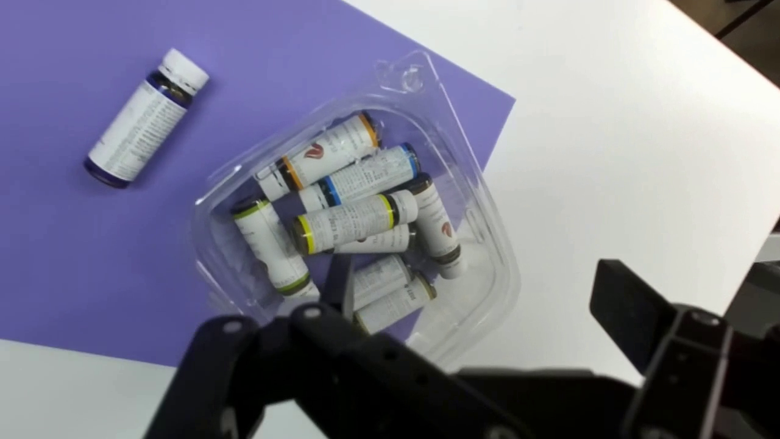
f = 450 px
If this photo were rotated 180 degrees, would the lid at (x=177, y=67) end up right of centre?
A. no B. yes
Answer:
B. yes
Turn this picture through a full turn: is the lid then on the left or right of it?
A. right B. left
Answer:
B. left
